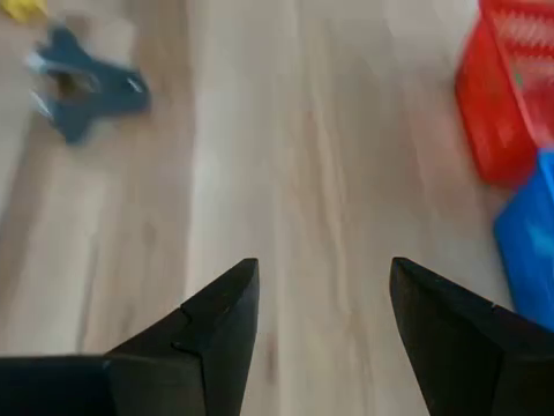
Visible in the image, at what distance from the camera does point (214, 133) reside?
0.708ft

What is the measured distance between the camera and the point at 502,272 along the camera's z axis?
0.20 metres

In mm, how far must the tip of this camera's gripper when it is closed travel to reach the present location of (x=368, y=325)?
88

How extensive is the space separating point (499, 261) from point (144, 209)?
19.6 cm

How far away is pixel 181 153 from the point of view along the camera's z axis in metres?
0.21

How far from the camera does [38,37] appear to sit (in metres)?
0.23

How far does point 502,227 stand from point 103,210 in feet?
0.70

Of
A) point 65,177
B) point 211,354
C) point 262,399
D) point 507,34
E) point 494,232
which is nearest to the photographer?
point 211,354

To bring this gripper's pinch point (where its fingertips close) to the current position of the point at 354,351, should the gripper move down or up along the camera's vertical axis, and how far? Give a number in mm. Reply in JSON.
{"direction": "down", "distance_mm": 49}

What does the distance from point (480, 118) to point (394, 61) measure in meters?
0.07

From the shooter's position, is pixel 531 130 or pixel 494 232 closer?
pixel 531 130

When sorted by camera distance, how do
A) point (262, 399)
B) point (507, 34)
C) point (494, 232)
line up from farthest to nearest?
point (507, 34) > point (494, 232) > point (262, 399)

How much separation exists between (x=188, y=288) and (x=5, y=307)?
7.6cm

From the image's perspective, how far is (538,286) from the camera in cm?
17.5

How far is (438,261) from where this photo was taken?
0.20 metres

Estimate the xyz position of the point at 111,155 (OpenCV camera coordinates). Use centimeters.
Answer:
(-8.7, -2.8, 20.1)

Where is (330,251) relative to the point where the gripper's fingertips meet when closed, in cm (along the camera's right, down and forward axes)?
(1.3, 0.4, 8.7)

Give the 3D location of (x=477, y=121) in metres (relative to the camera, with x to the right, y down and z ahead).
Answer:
(0.127, -0.055, 0.231)

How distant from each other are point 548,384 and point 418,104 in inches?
9.06

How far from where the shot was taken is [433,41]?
0.28m

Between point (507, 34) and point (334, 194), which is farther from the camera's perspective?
point (507, 34)

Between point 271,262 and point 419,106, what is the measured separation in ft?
0.49

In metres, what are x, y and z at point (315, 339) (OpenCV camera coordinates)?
(0.018, 0.062, 0.176)

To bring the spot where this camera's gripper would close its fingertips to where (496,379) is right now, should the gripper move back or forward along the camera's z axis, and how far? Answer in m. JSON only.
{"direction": "back", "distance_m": 0.050}

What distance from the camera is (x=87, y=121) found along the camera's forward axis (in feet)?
0.64

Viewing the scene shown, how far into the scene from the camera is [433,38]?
0.28 metres

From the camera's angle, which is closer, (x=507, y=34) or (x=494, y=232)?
(x=494, y=232)
